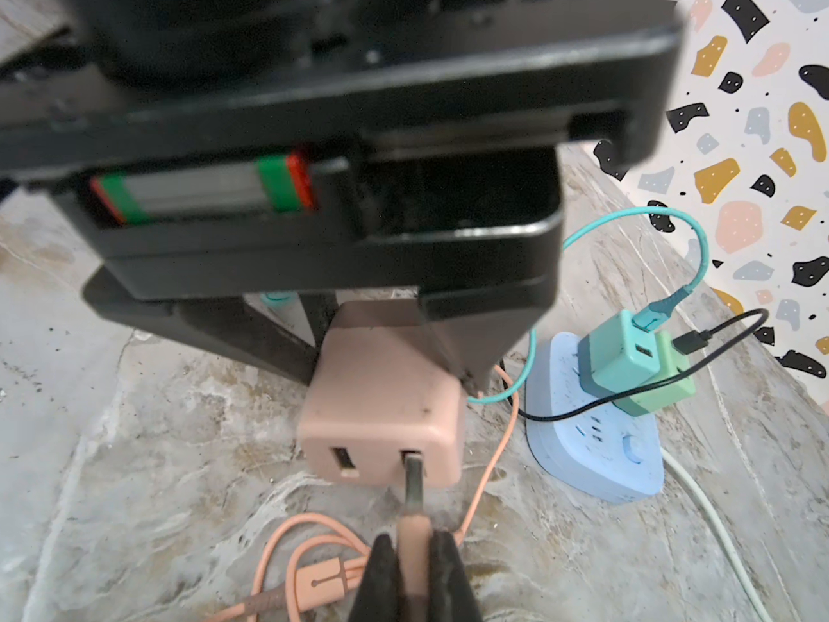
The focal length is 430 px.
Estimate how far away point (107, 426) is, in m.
0.189
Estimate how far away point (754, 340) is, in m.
0.537
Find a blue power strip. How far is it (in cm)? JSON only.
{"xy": [597, 451], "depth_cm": 27.4}
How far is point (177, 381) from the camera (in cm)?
21.0
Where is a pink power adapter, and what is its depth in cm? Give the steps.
Pixel: (383, 397)
Endpoints: (308, 390), (465, 395)
Size in pixels = sqrt((465 - 308)**2 + (395 - 390)**2) = 157 px
True size ~ 4.0 cm
Depth = focal length * true size / size in pixels = 430 * 4.0 / 157 = 11.0 cm
